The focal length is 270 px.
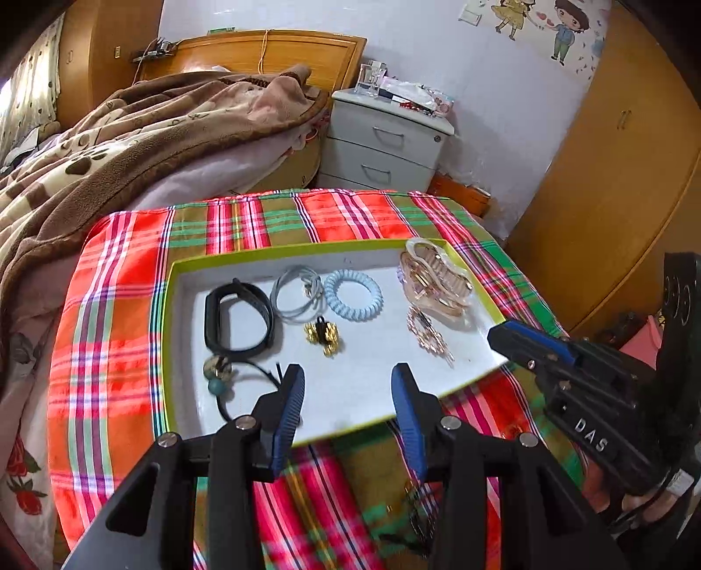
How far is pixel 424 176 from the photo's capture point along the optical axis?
32.06 inches

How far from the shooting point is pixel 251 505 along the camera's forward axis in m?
0.047

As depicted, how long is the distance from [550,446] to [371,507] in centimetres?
19.2

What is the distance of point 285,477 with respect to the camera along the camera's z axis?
13.7 cm

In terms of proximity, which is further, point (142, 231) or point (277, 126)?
point (277, 126)

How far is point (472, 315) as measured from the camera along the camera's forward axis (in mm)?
260

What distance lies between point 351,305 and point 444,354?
93mm

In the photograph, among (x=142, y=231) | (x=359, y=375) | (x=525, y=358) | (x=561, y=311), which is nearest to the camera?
(x=525, y=358)

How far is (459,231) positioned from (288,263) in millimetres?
264

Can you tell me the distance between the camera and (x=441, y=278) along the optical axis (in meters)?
0.237

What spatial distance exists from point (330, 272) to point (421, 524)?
0.225 meters

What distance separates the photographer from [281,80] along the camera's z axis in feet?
2.019

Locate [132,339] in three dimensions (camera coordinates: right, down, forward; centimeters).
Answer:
(-17.0, 3.0, 16.3)

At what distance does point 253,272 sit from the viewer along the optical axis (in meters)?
0.221

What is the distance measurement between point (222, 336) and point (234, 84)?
1001mm

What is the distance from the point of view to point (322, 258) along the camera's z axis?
9.51 inches

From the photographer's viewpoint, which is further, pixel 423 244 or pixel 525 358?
pixel 423 244

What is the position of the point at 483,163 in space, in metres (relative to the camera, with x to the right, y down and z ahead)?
(0.673, -0.675, 1.075)

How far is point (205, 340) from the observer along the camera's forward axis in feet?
0.551

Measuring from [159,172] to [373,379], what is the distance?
0.459 metres

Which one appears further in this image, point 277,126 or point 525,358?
point 277,126

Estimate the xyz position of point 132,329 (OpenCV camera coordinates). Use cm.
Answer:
(-17.5, 2.3, 16.8)

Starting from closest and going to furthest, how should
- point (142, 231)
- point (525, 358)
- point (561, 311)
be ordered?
point (525, 358) → point (142, 231) → point (561, 311)
